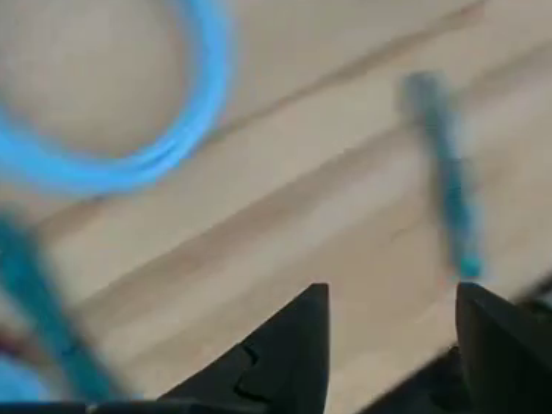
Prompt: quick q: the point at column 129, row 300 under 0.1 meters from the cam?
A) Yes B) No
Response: B

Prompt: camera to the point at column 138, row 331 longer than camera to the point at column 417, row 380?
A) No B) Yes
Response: A

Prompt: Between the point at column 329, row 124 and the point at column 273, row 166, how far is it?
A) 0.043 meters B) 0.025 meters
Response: A

